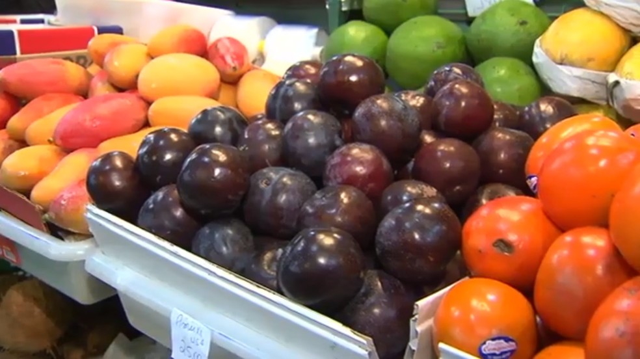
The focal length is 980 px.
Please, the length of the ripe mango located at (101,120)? Approximately 10.7 cm.
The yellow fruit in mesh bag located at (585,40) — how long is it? I'd say 8.8 cm.
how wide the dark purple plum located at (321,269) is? About 6.3 cm.
